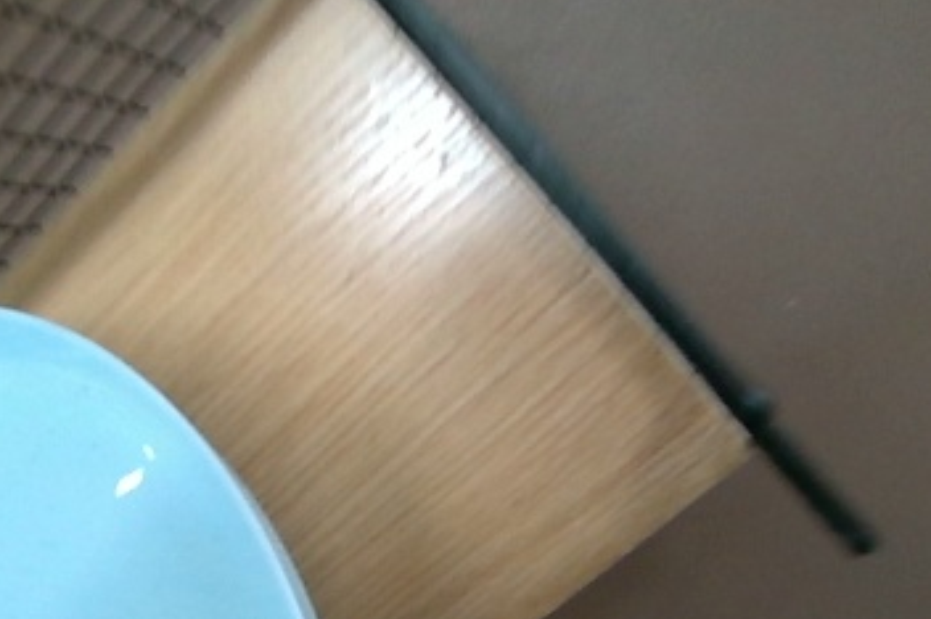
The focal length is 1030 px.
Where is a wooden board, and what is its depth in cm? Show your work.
Location: (458, 421)
Edge pixels: (163, 110), (560, 602)
Span in pixels = √((560 − 163)² + (602 − 110)²) = 632 px
Physical span ≈ 15.1 cm
Depth = focal length × physical span ÷ span in pixels = 1030 × 15.1 ÷ 632 = 24.6 cm
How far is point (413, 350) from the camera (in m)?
0.244
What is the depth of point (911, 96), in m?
0.362
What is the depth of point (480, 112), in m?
0.227
